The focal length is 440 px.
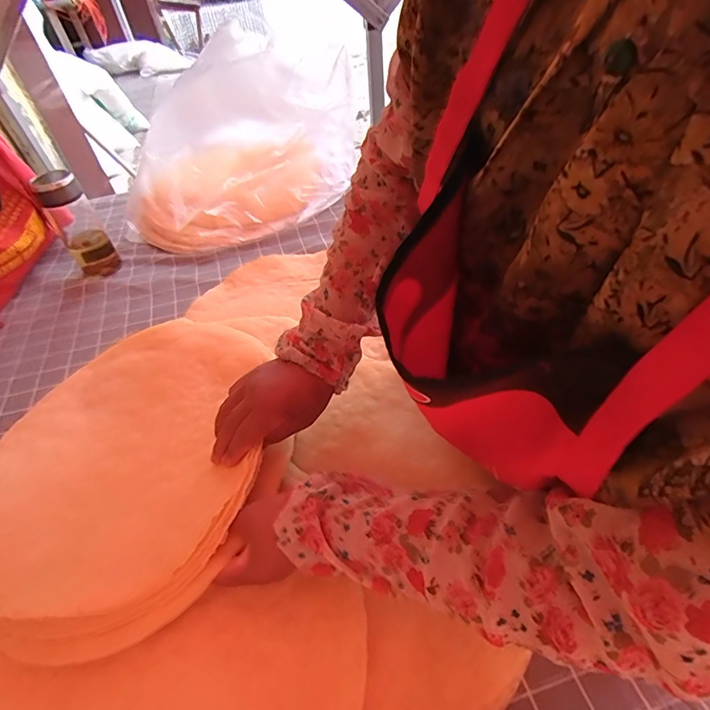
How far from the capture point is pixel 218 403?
0.52m

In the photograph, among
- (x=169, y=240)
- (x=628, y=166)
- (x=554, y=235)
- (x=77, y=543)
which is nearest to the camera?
(x=628, y=166)

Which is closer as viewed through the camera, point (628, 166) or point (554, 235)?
point (628, 166)

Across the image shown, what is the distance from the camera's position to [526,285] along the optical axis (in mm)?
196

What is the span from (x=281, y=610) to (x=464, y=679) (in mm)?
159

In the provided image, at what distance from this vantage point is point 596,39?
0.507ft

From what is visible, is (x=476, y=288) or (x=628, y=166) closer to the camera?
(x=628, y=166)

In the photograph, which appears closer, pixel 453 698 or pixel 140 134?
pixel 453 698

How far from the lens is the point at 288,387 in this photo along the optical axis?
1.371ft

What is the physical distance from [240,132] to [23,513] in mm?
833

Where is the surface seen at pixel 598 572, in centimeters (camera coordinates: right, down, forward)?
(12.0, 10.7, 21.7)

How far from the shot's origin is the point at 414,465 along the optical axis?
473mm

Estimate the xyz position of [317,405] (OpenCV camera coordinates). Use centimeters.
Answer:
(-3.7, 5.0, 43.8)

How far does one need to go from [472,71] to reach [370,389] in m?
0.36

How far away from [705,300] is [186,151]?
982mm

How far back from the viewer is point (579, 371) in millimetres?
190

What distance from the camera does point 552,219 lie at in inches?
6.84

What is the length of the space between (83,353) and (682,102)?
74.4 cm

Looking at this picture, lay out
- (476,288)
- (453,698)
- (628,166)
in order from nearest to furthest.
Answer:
1. (628,166)
2. (476,288)
3. (453,698)

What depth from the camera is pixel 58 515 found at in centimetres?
44.8

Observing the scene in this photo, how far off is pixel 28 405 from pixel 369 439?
1.570 feet

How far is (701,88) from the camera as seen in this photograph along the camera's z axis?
0.416 feet

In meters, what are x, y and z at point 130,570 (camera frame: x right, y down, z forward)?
(-0.198, 0.191, 0.390)
